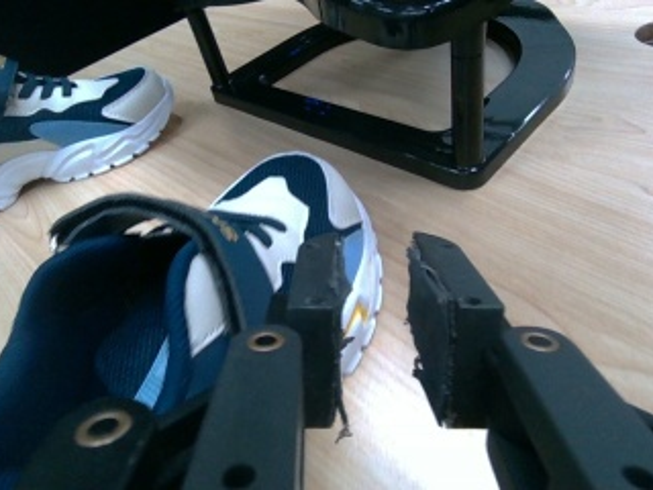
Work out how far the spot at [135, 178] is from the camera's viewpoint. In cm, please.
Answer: Its depth is about 34.2 centimeters.
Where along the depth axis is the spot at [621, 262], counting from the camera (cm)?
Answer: Close to 20.0 centimeters.
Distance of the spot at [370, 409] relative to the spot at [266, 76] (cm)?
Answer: Approximately 31.5 centimeters.
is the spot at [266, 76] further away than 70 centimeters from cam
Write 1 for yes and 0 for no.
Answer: 0
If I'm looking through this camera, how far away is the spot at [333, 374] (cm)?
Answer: Approximately 7.9 centimeters.
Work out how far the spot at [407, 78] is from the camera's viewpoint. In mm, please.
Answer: Close to 358 millimeters.
